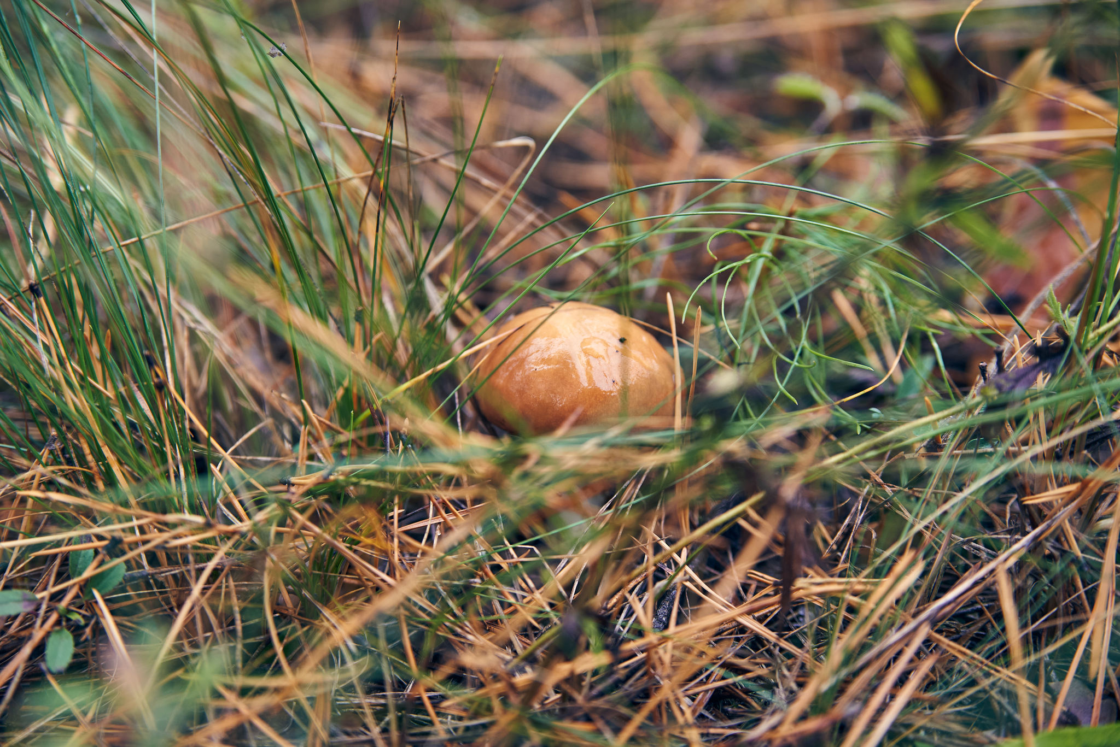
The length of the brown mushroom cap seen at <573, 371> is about 6 centimetres.
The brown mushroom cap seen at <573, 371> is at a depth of 21 centimetres.
